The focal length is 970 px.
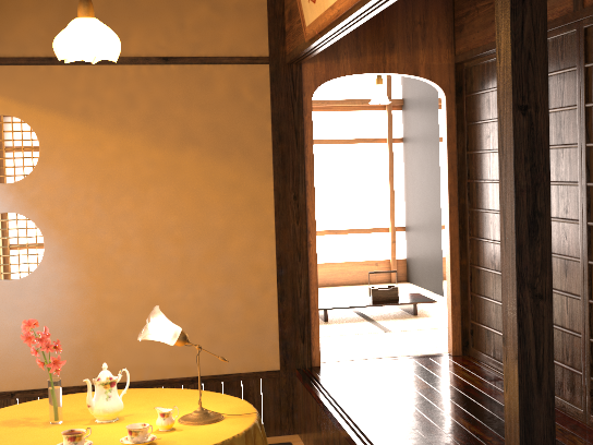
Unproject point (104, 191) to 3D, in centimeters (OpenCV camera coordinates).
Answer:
(-120, -20, 617)

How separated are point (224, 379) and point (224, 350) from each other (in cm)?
18

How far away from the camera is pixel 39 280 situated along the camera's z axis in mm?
6136

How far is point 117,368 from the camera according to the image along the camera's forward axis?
6.24 meters

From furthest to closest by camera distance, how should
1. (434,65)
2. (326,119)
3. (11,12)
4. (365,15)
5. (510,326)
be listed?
(326,119) → (434,65) → (11,12) → (365,15) → (510,326)

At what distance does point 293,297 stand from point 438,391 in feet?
4.12

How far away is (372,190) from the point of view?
15.1m

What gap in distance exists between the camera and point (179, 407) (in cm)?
445

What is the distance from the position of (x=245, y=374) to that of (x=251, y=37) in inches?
86.1

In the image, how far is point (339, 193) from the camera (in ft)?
49.3

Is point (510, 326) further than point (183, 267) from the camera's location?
No

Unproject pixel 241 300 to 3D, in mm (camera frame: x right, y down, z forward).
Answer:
(-355, 507, 6341)

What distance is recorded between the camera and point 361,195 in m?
15.1

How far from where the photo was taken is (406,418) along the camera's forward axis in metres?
5.03

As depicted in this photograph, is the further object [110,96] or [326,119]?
[326,119]

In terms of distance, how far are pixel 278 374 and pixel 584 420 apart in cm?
227

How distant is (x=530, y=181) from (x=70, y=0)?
168 inches

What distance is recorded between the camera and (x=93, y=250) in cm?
618

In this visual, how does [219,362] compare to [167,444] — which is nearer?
[167,444]

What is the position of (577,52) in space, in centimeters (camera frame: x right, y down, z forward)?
(138, -83, 466)

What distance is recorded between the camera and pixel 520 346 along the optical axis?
2537 mm

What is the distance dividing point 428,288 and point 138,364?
449 centimetres

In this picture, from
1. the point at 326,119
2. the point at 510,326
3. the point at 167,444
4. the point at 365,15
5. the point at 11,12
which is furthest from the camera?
the point at 326,119
